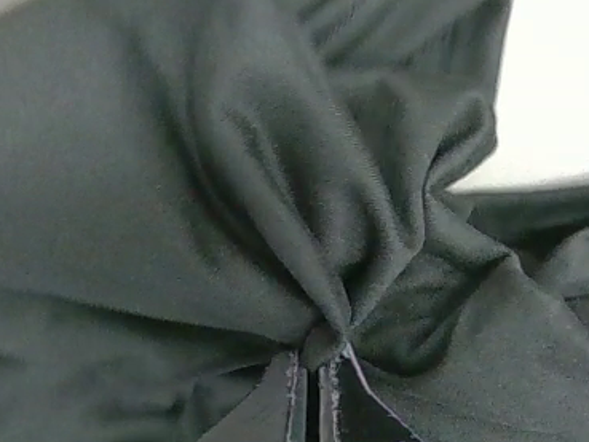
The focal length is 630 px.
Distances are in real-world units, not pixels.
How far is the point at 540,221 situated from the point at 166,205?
0.09 m

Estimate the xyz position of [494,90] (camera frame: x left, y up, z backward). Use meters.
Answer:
(-0.048, 0.031, -0.152)

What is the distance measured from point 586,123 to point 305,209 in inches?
3.09

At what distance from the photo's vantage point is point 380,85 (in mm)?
142

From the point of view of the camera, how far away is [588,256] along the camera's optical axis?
0.501 feet

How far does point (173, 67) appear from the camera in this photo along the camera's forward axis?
136 mm

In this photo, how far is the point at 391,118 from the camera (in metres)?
0.14

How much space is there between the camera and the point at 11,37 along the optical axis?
0.14 m

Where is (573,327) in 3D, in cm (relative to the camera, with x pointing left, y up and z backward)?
(-6.8, -2.6, -14.9)

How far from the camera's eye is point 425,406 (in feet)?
0.48

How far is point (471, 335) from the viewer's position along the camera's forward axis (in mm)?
148

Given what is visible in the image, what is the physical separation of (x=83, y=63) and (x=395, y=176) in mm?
70

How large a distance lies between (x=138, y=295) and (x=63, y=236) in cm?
2.1

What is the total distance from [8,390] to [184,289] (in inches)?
2.08

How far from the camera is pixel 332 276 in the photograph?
13.9 cm

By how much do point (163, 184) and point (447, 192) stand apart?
0.07m

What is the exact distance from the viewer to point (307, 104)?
13.3 cm

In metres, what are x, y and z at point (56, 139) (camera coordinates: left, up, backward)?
(0.050, 0.017, -0.134)
